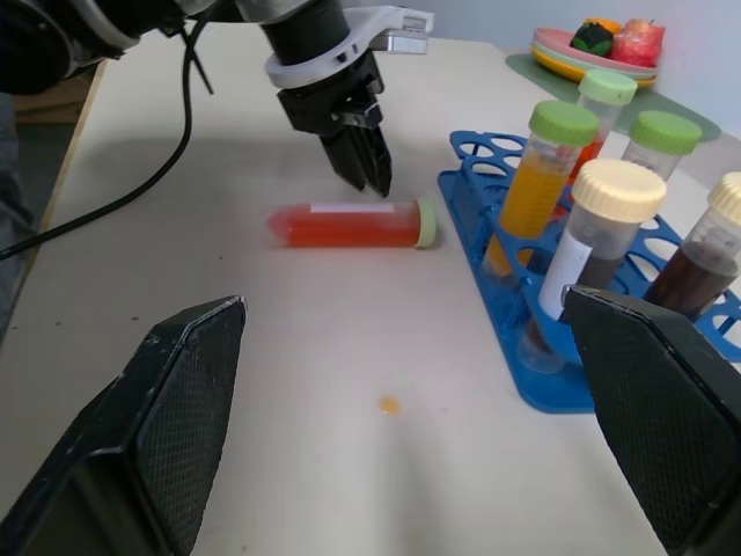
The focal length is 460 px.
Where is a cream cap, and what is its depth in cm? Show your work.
Position in the image: (618, 190)
Edges: (578, 174), (658, 206)
Apparent span = sqrt((658 - 578)^2 + (206 - 174)^2) = 86 px
Real span: about 3.2 cm
Depth = focal length * real span / apparent span = 460 * 3.2 / 86 = 17.1 cm
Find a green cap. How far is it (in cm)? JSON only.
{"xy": [669, 133], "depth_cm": 24.1}
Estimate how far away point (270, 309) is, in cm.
26.5
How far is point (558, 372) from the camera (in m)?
0.250
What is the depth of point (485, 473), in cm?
20.7
